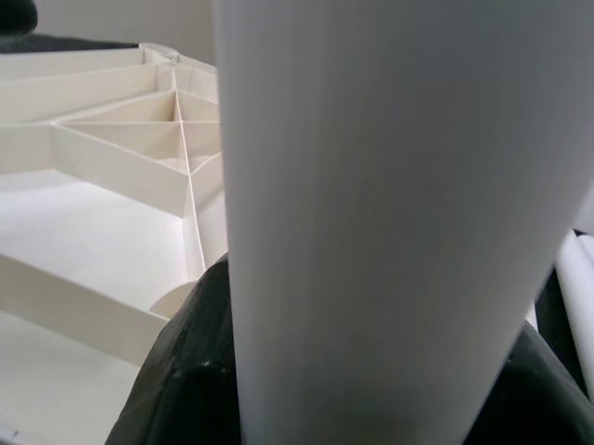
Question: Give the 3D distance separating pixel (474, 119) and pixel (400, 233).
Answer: That's roughly 1.6 centimeters.

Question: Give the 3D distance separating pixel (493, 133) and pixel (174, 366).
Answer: That's roughly 5.3 centimeters.

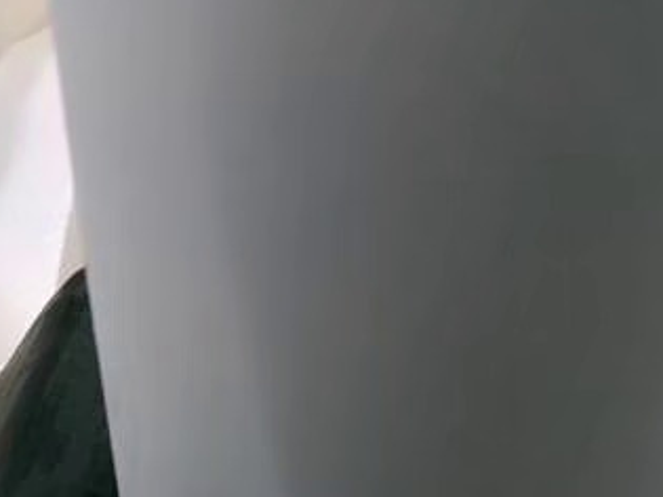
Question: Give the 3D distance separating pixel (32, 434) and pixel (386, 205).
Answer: That's roughly 3.2 centimeters.

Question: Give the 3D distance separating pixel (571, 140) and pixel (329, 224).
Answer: That's roughly 1.3 centimeters.

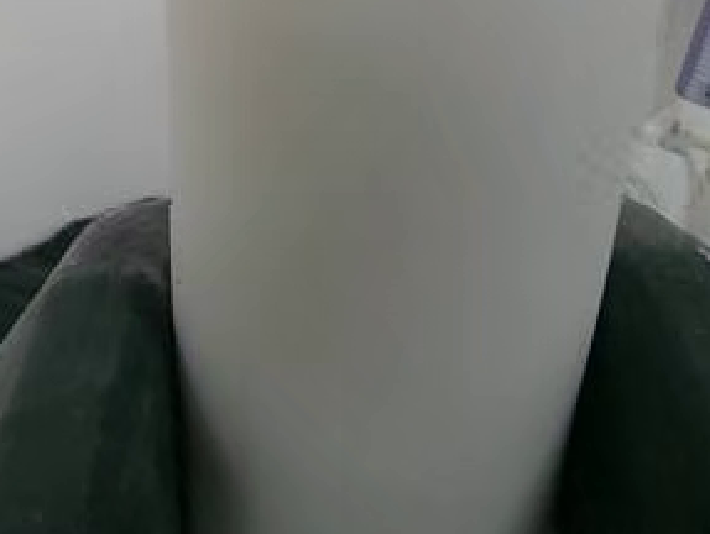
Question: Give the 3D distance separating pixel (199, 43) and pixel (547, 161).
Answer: That's roughly 2.2 centimeters.

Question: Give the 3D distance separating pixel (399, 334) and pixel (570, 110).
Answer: That's roughly 1.7 centimeters.

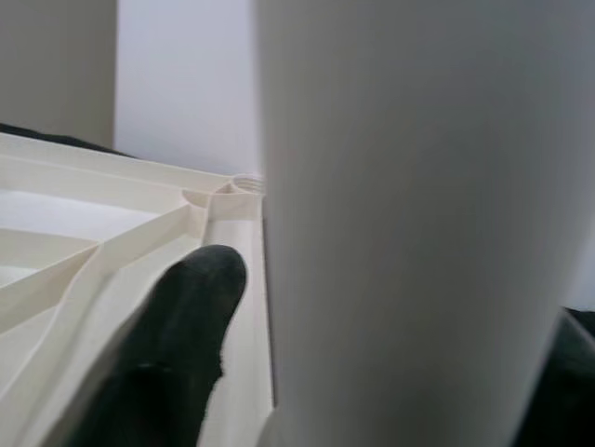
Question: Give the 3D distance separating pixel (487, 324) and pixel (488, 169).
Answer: That's roughly 2.8 centimeters.

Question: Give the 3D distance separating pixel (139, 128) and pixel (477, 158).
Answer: That's roughly 41.9 centimeters.

